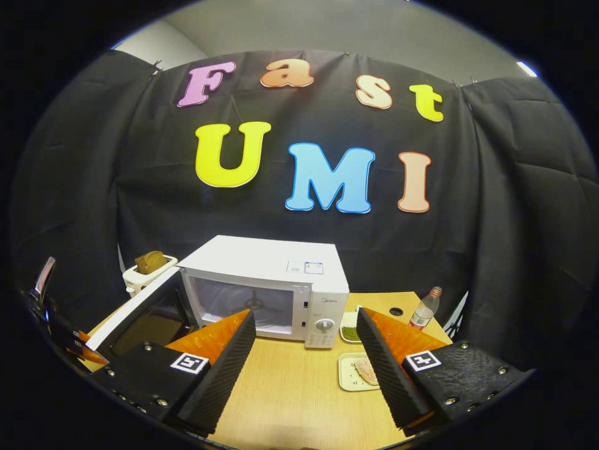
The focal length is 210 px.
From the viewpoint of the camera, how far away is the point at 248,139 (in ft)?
2.28

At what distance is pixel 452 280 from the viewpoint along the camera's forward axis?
737 millimetres

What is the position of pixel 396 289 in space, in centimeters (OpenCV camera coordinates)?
(47.3, 35.7, 84.1)

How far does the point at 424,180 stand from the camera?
0.73 m

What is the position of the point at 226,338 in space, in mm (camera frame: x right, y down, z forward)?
(-45, 78, 97)

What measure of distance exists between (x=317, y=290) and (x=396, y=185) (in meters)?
0.61

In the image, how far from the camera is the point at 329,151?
715mm

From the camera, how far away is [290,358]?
1.358ft

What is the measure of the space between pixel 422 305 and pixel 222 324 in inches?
21.19

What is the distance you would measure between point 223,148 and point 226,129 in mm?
91

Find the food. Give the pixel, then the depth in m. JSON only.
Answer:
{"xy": [367, 369], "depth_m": 0.331}

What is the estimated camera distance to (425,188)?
73.4 cm

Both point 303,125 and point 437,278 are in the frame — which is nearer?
point 303,125

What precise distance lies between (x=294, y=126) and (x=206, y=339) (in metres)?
0.79

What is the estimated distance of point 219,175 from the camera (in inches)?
28.44

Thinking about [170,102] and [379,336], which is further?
[170,102]

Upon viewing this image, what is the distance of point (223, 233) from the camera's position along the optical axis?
0.78 m

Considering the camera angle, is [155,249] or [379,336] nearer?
[379,336]
